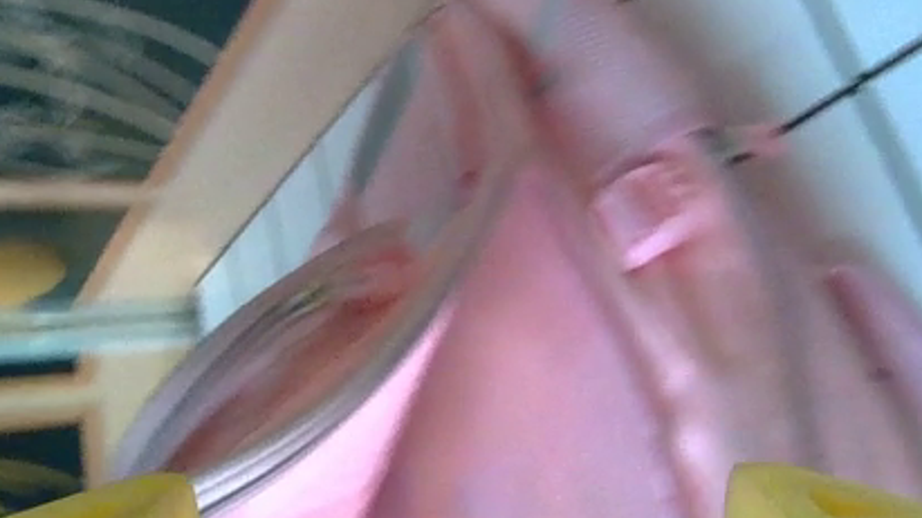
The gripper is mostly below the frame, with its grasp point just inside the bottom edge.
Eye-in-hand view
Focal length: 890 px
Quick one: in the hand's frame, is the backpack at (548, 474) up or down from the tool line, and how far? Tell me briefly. It's 19.4 cm down.
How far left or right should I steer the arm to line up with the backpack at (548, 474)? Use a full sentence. Relative to the jaws, the side-to-side position of the backpack at (548, 474) is 4.3 cm to the right.
